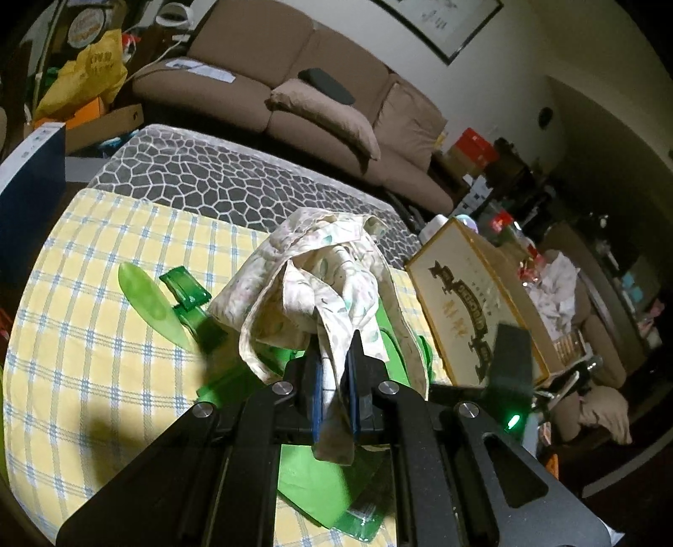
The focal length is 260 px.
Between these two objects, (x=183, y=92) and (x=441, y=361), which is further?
(x=183, y=92)

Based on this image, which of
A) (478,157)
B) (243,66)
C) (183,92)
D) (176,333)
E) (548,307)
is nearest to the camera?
(176,333)

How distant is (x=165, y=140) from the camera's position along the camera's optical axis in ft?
1.194

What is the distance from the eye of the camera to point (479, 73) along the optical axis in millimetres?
1504

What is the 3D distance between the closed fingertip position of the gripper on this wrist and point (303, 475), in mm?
134

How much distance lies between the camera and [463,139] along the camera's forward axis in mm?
2015

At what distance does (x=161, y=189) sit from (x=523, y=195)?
3316 mm

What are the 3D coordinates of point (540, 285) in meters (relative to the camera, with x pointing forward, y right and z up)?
(1.236, 1.278, -0.086)

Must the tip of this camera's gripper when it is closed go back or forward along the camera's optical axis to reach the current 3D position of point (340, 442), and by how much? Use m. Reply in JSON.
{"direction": "back", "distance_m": 0.043}

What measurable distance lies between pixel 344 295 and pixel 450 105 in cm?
240.6

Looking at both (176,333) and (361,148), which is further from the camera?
(361,148)

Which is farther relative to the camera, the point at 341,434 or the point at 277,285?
the point at 277,285

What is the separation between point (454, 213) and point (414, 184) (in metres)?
0.942

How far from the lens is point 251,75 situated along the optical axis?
1064 mm

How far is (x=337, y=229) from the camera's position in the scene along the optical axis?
0.476 feet

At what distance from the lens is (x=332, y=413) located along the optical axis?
0.294ft

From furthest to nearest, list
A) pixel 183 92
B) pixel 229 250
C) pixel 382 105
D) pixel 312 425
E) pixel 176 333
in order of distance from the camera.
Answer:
1. pixel 382 105
2. pixel 183 92
3. pixel 229 250
4. pixel 176 333
5. pixel 312 425

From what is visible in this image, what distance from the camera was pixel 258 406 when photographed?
7.0 cm

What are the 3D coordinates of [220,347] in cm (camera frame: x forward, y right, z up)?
(22.2, -10.8, -7.2)

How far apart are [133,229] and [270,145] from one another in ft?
2.792

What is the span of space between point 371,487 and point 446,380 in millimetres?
239

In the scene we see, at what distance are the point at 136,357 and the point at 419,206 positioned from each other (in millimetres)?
1507

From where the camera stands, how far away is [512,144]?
7.256 ft

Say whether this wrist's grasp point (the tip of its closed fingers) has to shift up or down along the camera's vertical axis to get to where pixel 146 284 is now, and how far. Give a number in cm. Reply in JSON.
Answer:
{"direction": "up", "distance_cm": 2.2}

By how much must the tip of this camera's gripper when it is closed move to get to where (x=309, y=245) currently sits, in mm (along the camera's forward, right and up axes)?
(4, -12, 49)

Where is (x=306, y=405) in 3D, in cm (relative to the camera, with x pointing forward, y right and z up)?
(7.4, -0.9, -4.2)

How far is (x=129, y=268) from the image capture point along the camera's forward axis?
205 millimetres
